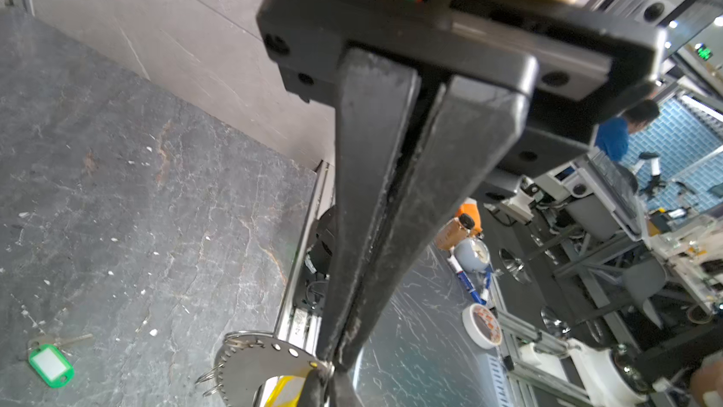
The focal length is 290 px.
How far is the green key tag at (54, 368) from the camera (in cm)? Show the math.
Physical size ≈ 4.7 cm
Opposite edges: (37, 349), (67, 383)
Size in the image = sqrt((67 - 37)^2 + (383 - 349)^2) = 45 px
Distance = focal length * physical size / size in the image = 290 * 4.7 / 45 = 30.3 cm
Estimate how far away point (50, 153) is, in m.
0.44
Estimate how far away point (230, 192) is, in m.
0.56
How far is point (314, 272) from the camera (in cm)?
53.1
